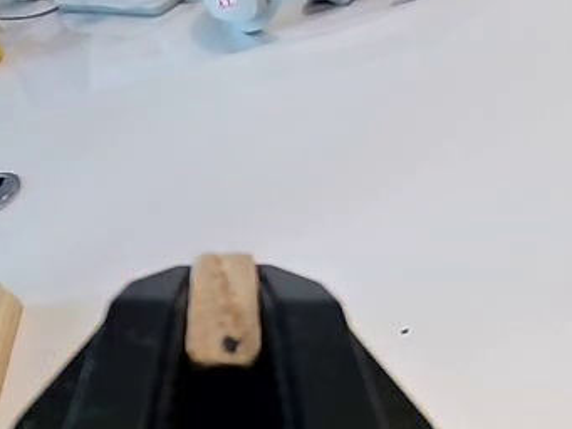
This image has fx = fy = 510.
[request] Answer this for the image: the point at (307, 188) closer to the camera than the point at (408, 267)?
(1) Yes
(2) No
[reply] 2
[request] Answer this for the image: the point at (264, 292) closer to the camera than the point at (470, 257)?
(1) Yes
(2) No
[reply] 1
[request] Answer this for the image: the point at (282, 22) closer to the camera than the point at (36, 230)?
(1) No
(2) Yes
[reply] 1
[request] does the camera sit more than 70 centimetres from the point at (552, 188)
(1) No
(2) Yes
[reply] 1
